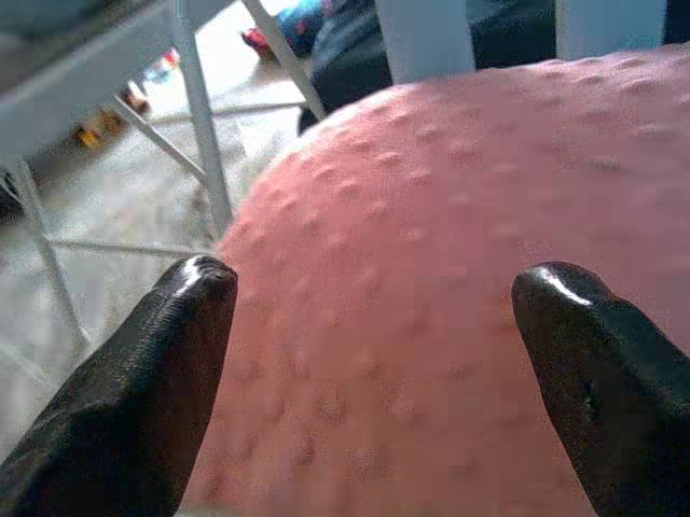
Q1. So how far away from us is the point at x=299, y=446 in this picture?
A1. approximately 11.7 centimeters

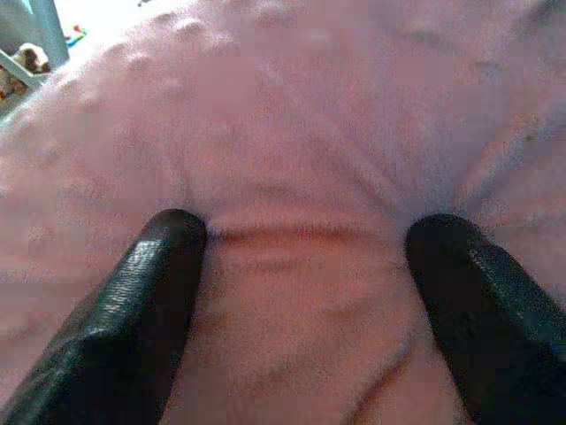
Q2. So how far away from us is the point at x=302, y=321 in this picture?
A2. approximately 8.5 centimeters

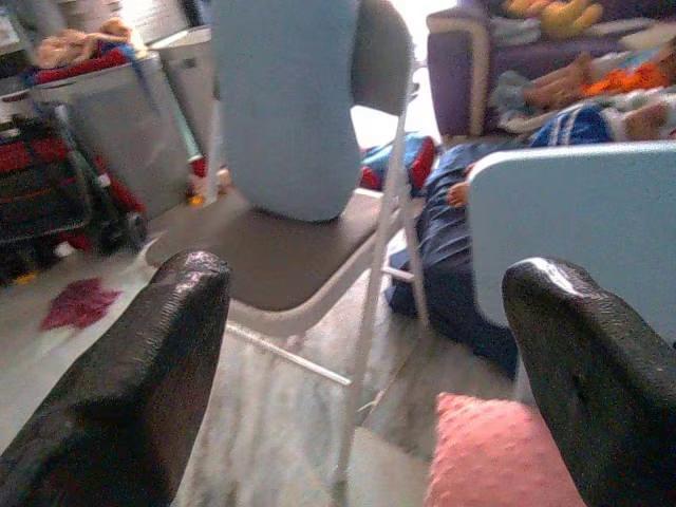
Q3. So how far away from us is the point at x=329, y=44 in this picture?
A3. approximately 62.7 centimeters

